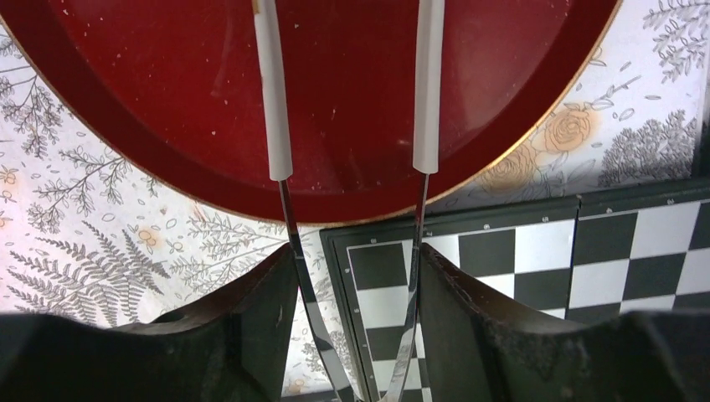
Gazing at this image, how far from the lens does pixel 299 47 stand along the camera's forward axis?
197mm

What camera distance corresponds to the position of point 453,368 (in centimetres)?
8.7

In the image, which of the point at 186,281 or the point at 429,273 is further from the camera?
the point at 186,281

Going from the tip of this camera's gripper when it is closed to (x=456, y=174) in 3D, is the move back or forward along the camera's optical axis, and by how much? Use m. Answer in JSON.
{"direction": "forward", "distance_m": 0.060}

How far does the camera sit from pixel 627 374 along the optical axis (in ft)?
0.116

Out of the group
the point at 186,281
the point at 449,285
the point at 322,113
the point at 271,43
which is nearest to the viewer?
the point at 449,285

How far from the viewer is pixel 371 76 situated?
7.97 inches

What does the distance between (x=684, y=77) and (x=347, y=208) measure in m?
0.205

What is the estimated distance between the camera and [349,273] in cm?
24.4

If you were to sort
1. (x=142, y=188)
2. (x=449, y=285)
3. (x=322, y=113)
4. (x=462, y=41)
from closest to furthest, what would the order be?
(x=449, y=285), (x=462, y=41), (x=322, y=113), (x=142, y=188)

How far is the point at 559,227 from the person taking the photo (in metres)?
0.223

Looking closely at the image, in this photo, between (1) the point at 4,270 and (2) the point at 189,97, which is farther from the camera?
(1) the point at 4,270

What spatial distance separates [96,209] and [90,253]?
0.041m

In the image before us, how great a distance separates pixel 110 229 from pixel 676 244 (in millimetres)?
382

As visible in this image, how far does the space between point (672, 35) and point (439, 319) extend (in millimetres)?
211

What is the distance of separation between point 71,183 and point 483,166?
26.8 cm

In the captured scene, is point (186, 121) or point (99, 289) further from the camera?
point (99, 289)

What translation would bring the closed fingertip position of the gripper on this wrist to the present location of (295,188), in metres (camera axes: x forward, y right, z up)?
(0.085, -0.040, 0.029)

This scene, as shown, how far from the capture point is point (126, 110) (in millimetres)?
214

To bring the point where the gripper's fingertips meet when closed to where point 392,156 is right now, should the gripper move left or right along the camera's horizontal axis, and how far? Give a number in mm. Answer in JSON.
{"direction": "right", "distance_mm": 22}

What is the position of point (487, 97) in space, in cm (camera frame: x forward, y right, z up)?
(20.5, 7.3, 6.1)

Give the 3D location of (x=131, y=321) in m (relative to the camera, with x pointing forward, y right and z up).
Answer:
(0.300, -0.190, -0.097)

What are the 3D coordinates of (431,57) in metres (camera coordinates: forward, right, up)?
(0.116, 0.023, 0.047)

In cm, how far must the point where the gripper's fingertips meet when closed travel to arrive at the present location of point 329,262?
9.5

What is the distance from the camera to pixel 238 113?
21.4cm

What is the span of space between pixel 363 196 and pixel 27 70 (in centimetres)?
21.2

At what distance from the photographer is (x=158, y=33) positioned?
0.196 meters
